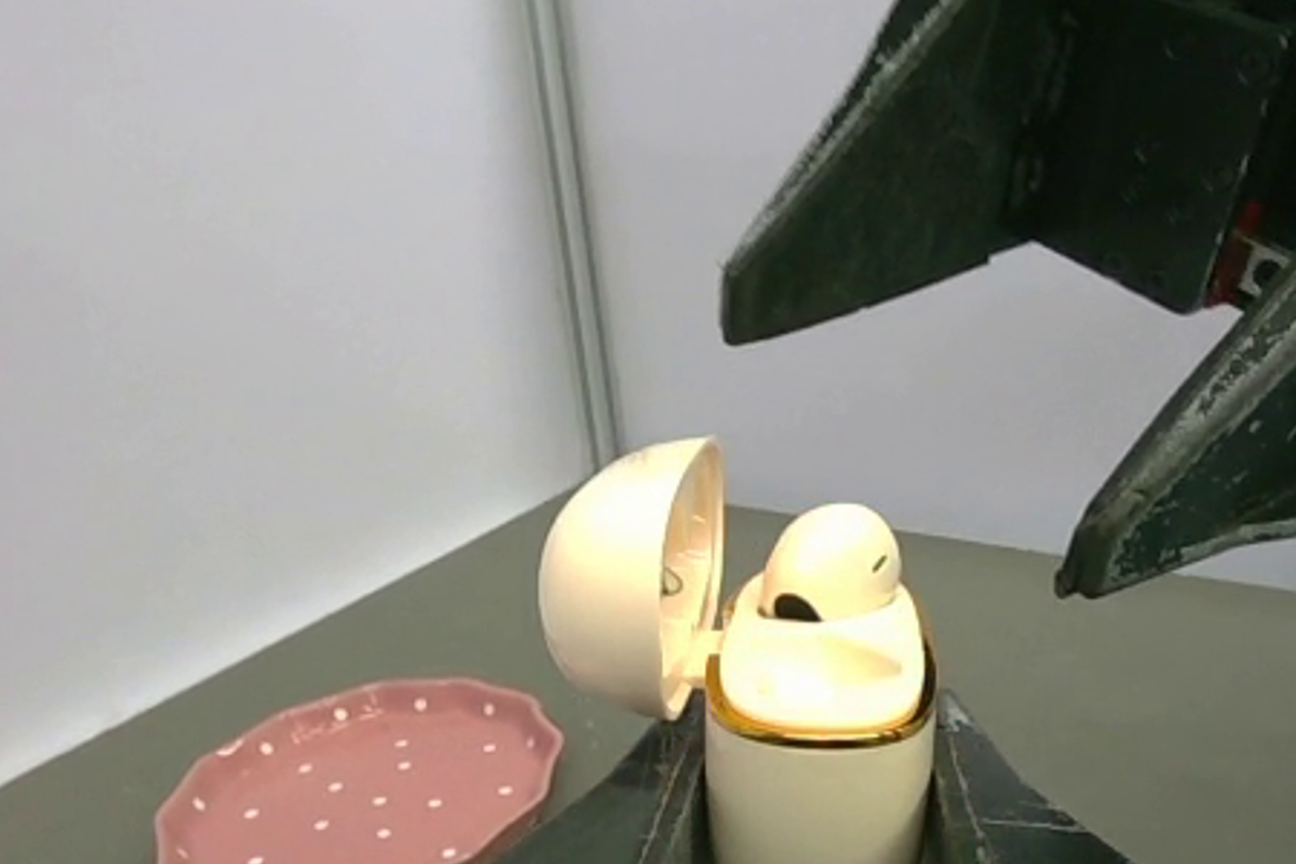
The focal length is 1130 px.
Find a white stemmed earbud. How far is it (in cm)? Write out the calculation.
Position in the image: (833, 568)
Opposite edges: (767, 563), (900, 563)
Size in pixels = 900 - 767 = 133 px
Actual size: about 1.5 cm
Distance = focal length * actual size / size in pixels = 1130 * 1.5 / 133 = 12.7 cm
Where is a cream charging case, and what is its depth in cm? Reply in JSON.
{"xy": [813, 802], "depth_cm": 10.0}
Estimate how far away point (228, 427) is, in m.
0.744
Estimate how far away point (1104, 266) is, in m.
0.213
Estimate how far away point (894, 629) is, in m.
0.120
